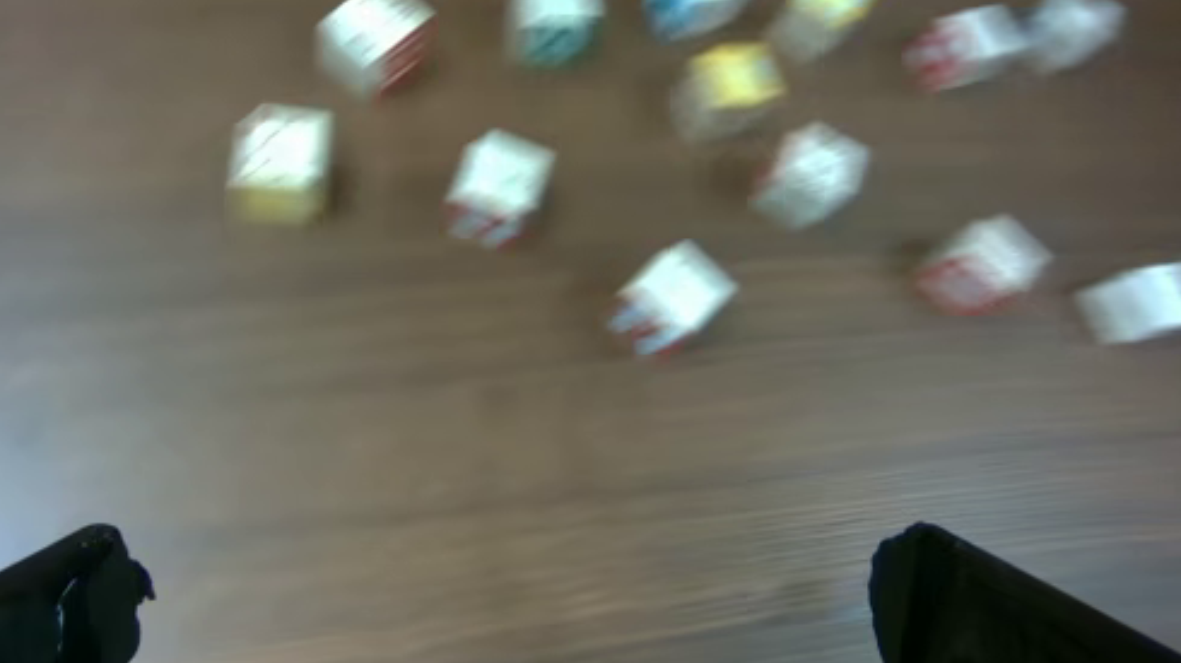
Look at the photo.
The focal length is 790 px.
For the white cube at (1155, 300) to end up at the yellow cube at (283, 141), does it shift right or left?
Left
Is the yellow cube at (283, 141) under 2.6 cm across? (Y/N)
N
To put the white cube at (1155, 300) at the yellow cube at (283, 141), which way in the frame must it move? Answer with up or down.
Up
